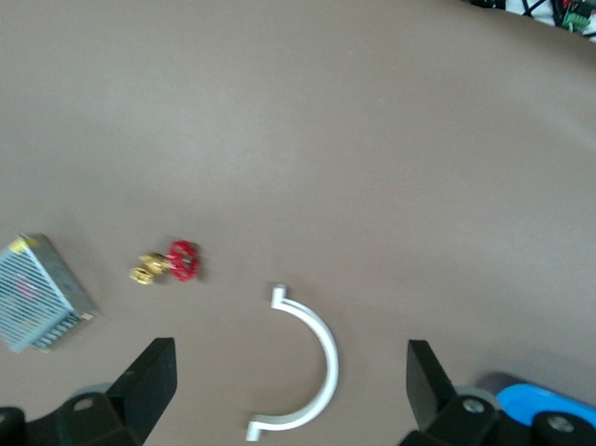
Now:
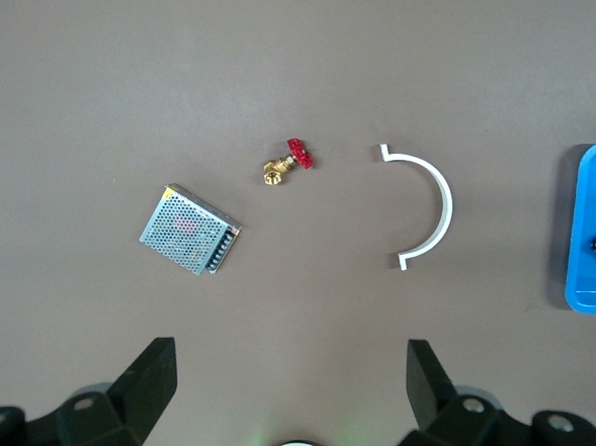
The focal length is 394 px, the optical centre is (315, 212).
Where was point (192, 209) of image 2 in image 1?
[38, 275]
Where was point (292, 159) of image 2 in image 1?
[172, 264]
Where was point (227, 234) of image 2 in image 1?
[70, 316]
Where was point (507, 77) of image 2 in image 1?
[445, 266]
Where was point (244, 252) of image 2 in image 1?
[87, 341]
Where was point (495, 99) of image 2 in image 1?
[424, 285]
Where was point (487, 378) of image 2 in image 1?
out of view
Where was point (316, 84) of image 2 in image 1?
[234, 190]
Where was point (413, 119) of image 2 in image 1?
[326, 271]
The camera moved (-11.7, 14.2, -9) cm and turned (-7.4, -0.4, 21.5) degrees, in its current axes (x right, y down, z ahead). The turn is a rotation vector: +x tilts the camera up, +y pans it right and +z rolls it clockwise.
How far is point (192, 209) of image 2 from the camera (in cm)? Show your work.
Match in image 1: (38, 275)
Lens distortion: small
Corrected for the turn = (38, 275) rotated by (7.4, 0.4, -21.5) degrees = (81, 318)
Disparity in x = 81 − 192 = -111 px
Pixels from centre = 81 − 315 = -234 px
Depth = (focal length × move right − pixels from centre × move ahead) / disparity = (394 × (-11.7) − (-234) × (-9)) / (-111) = (-4609.8 − 2106) / (-111) = -6715.8 / (-111) = 60.5 cm
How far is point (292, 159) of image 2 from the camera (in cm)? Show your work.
Match in image 1: (172, 264)
Lens distortion: small
Corrected for the turn = (172, 264) rotated by (7.4, 0.4, -21.5) degrees = (197, 261)
Disparity in y = 261 − 159 = 102 px
Pixels from centre = 261 − 212 = 49 px
Depth = (focal length × move down − pixels from centre × move ahead) / disparity = (394 × 14.2 − 49 × (-9)) / 102 = (5594.8 − (-441)) / 102 = 6035.8 / 102 = 59.2 cm
